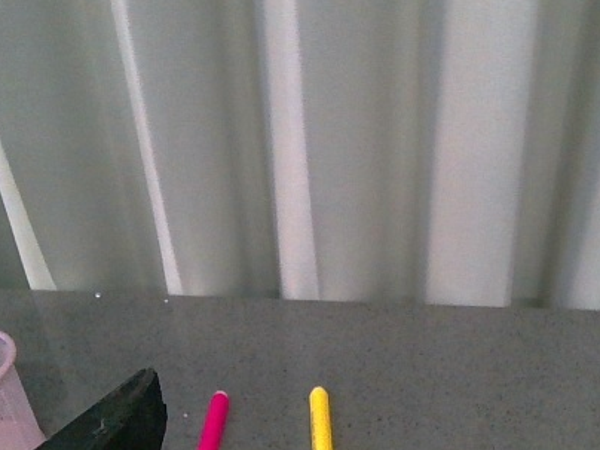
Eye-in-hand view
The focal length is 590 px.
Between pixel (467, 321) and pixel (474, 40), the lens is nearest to pixel (474, 40).
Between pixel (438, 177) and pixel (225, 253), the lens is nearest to pixel (438, 177).
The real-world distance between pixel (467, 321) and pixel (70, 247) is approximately 448 millimeters.
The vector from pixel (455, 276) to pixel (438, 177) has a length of 116 millimeters.
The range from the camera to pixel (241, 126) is 619 millimeters.
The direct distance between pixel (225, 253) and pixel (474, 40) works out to 346 millimeters.
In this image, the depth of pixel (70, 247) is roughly 689 millimeters.
